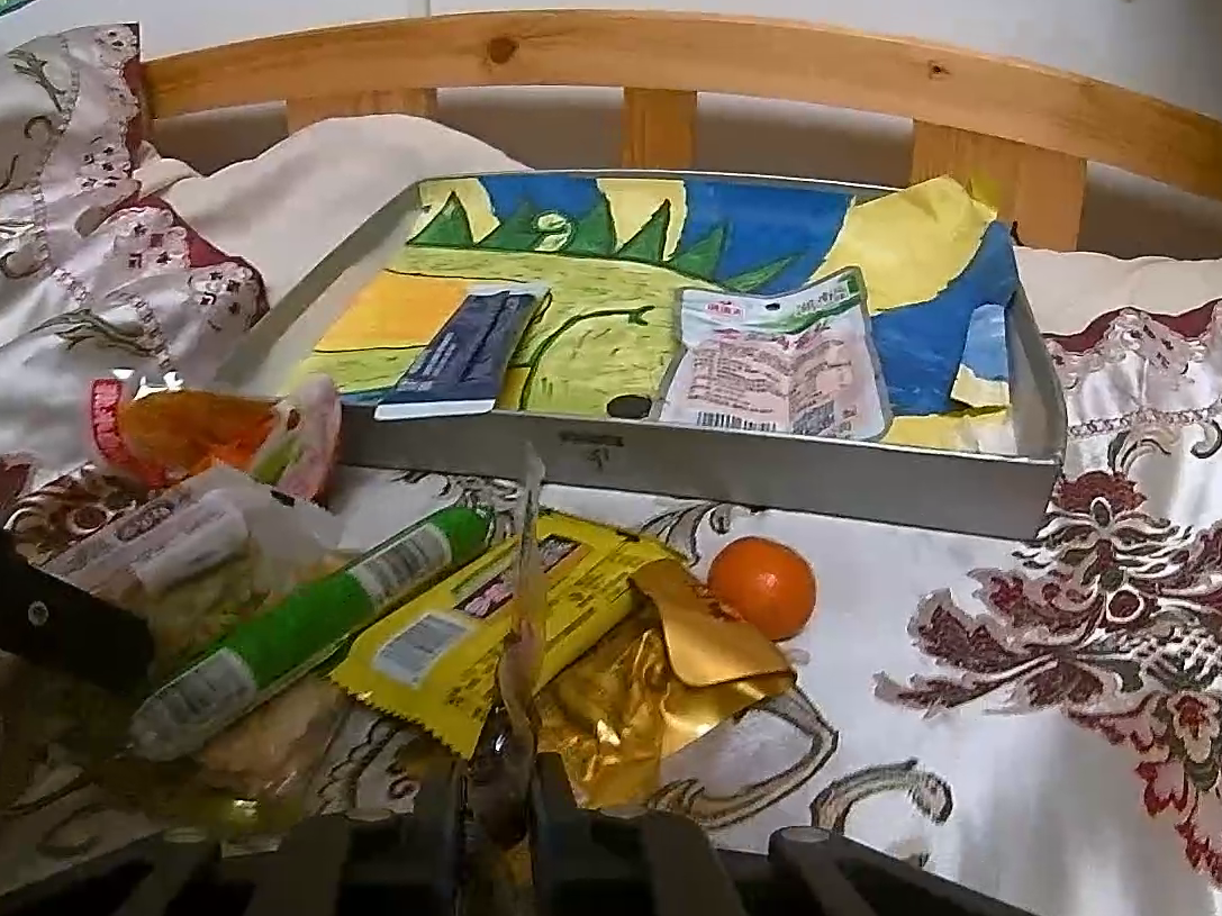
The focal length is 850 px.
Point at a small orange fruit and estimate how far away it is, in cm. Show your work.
Position in the image: (763, 579)
Opposite edges: (724, 547), (809, 617)
Apparent size = sqrt((809 - 724)^2 + (617 - 547)^2) = 110 px
Real size ≈ 3.3 cm
Depth = focal length * real size / apparent size = 850 * 3.3 / 110 = 25.5 cm
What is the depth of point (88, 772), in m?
0.194
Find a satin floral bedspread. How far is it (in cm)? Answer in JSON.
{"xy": [1119, 726], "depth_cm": 15.0}
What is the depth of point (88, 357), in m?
0.360
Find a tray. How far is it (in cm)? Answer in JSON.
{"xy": [795, 473], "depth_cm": 26.8}
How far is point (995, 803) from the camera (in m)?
0.140
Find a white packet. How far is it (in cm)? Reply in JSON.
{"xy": [795, 361], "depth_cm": 33.0}
